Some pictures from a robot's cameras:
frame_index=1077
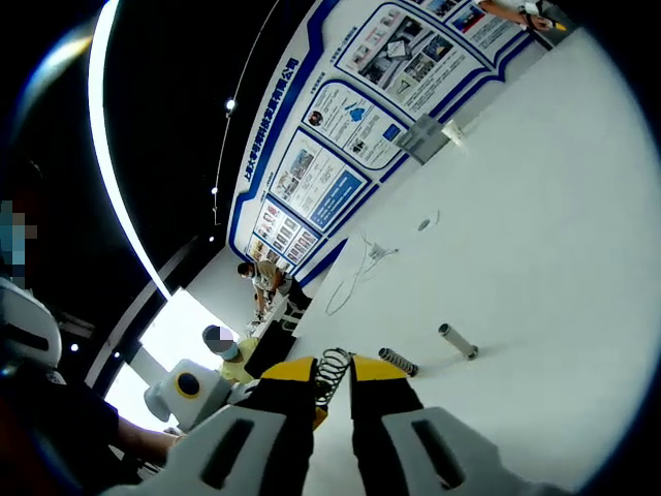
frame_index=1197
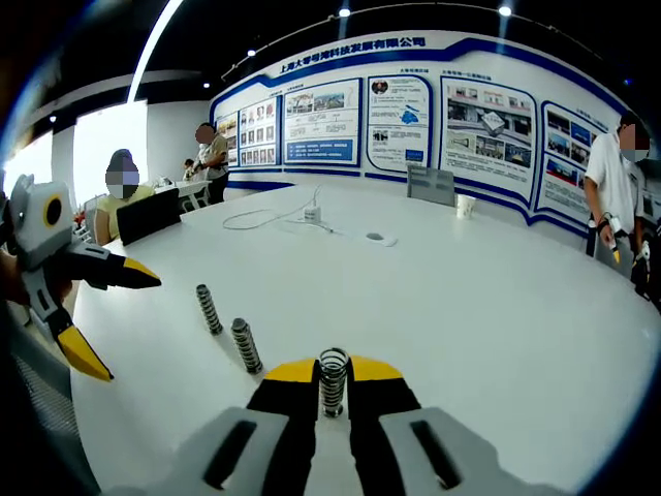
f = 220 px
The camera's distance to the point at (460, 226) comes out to fifty-nine centimetres.
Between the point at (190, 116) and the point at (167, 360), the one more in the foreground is the point at (167, 360).
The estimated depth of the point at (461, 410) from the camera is twelve centimetres.
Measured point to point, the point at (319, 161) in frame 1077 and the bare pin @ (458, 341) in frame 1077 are two hundred fifty-seven centimetres apart.
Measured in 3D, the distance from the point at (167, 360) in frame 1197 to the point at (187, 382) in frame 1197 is four centimetres.
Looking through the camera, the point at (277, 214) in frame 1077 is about three hundred thirty-six centimetres away.
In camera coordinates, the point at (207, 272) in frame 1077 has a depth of four hundred thirty-six centimetres.
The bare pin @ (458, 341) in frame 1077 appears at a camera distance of sixteen centimetres.
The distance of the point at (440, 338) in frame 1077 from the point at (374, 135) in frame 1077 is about two hundred nineteen centimetres.
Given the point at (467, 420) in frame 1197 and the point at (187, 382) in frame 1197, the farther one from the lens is the point at (187, 382) in frame 1197.
